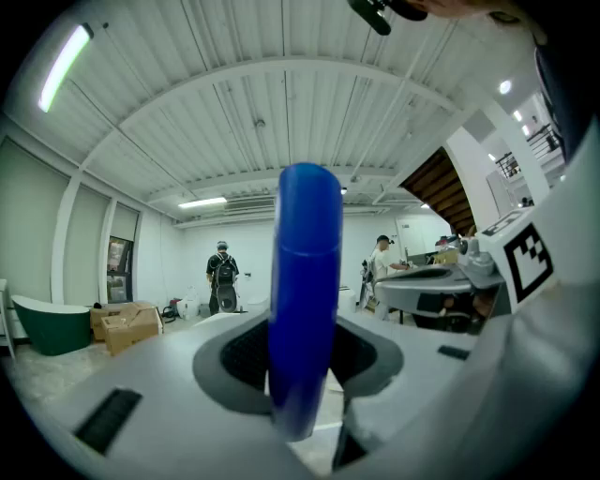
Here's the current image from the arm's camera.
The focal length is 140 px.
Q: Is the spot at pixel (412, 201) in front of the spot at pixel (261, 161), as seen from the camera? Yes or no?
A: no
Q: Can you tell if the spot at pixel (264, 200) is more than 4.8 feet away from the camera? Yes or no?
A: yes
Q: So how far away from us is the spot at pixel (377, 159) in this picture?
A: Around 7.3 feet.
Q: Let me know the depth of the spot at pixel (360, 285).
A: 11.5 feet from the camera.
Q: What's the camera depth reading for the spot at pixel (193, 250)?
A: Estimated at 11.8 feet.
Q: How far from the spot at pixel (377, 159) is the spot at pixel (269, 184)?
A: roughly 7.1 feet
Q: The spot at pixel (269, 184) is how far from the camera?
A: 9.2 feet, roughly.
